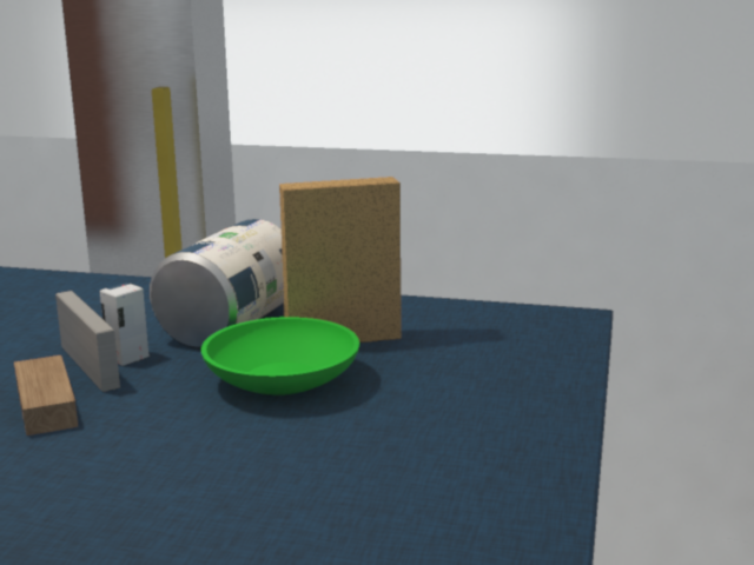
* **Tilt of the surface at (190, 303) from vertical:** 0°
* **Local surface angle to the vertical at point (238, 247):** 61°
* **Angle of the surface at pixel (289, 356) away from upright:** 61°
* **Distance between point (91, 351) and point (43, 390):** 5.2 centimetres
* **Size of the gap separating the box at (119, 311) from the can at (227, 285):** 1.7 centimetres
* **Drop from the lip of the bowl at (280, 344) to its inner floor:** 2.4 centimetres
